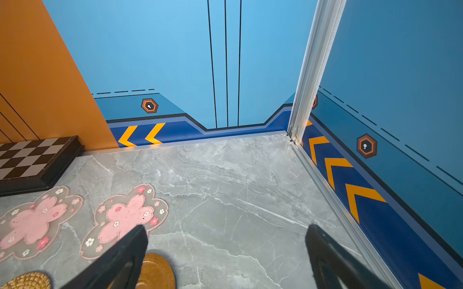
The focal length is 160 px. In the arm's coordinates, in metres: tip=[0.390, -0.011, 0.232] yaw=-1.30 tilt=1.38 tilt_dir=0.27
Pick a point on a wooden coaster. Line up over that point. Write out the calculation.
Wooden coaster: pixel (156, 272)
Spot straight below the gripper: below the image
Error right in the image ~ -0.114 m
Error up in the image ~ 0.041 m
Image right, in the arm's axes = (cos(yaw), sin(yaw)) = (cos(-1.30), sin(-1.30)) = (0.267, -0.964)
Image up, in the arm's axes = (-sin(yaw), cos(yaw)) = (0.964, 0.267)
Move = error right * image right + error up * image up = -0.114 * (0.267, -0.964) + 0.041 * (0.964, 0.267) = (0.009, 0.121) m
Goal = tip + move = (0.390, -0.011) + (0.009, 0.121) = (0.399, 0.110) m
Distance to move = sqrt(0.009**2 + 0.121**2) = 0.121 m
Already lined up (within 0.02 m)? 0.121 >= 0.02, so no
